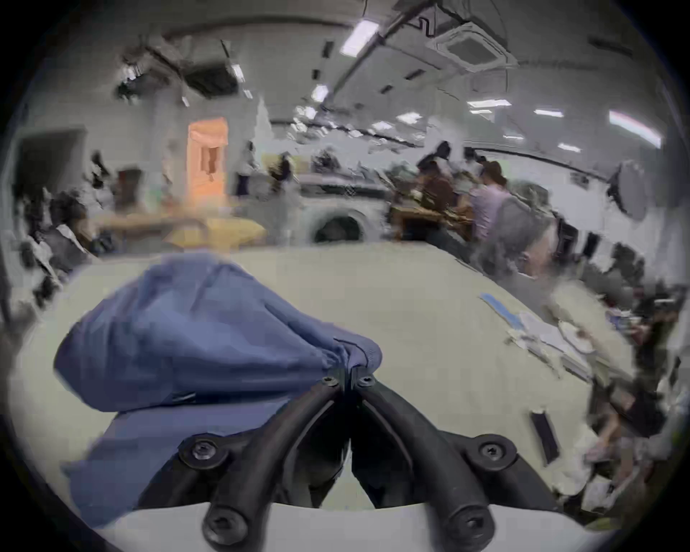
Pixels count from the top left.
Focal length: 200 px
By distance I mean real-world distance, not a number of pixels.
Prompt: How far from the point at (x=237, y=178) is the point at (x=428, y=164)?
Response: 497.4 cm

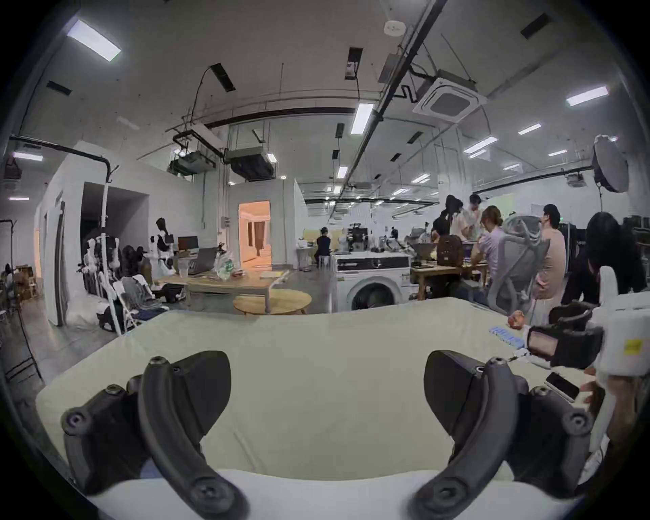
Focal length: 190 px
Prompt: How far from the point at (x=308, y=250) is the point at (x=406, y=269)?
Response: 498.5 cm

